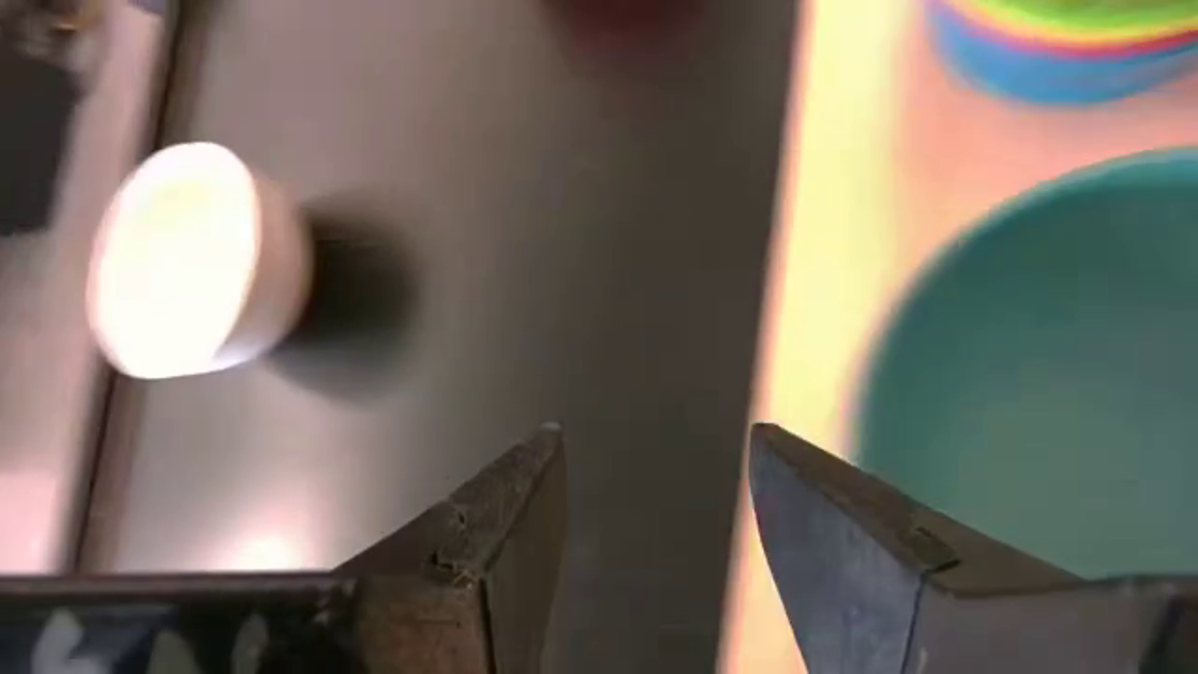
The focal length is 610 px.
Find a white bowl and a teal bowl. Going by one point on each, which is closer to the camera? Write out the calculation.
White bowl: at (201, 253), depth ≈ 42.6 cm
Teal bowl: at (1024, 420), depth ≈ 20.1 cm
Comparison: 20.1 < 42.6
Closer: teal bowl
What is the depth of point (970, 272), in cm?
16.2
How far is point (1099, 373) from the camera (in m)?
0.193
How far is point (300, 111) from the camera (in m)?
0.450
